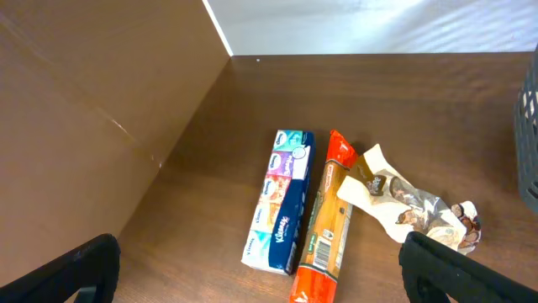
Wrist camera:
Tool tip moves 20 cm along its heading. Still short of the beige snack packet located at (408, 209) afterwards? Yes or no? Yes
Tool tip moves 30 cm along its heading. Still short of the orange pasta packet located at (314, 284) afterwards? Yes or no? No
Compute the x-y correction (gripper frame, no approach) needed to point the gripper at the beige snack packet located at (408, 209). The sideways and vertical offset from the gripper's axis to the beige snack packet located at (408, 209) is 209 mm to the right and 187 mm down.
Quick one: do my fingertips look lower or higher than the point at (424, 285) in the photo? In the photo, the fingertips appear higher than the point at (424, 285).
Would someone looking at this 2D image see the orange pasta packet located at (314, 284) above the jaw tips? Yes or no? No.
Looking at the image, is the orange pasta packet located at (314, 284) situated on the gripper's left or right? Hmm, right.
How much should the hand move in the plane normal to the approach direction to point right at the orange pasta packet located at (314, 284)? It's 63 mm to the right and 261 mm down in the gripper's frame.
